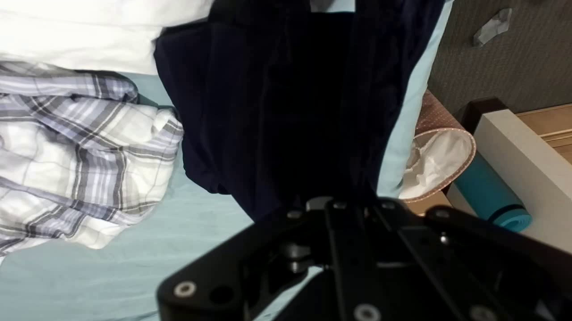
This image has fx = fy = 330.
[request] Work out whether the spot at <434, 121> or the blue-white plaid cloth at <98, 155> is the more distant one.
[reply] the spot at <434, 121>
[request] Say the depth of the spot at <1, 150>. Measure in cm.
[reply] about 37.0 centimetres
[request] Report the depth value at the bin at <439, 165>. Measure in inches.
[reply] about 52.2 inches
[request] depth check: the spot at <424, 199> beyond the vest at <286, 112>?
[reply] yes
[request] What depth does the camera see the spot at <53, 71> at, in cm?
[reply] about 33.0 centimetres
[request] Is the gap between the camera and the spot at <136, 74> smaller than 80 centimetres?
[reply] yes
